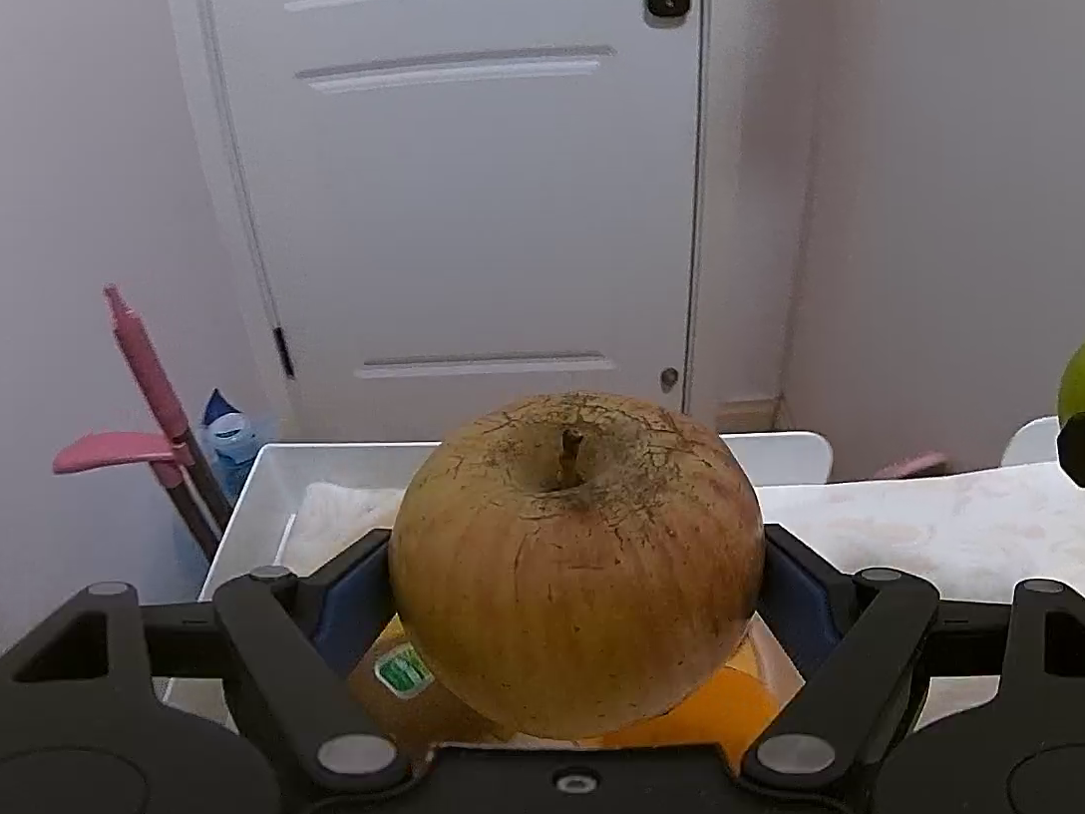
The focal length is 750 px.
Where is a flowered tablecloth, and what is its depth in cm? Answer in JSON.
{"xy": [964, 538], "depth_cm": 32.2}
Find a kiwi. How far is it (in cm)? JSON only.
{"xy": [404, 688], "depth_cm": 22.6}
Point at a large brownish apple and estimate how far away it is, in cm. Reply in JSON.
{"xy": [575, 563], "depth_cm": 11.2}
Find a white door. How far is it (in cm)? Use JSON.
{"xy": [470, 79], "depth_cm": 106.7}
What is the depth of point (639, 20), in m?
1.017
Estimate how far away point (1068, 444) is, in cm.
15.2
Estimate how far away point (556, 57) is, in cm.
105.2
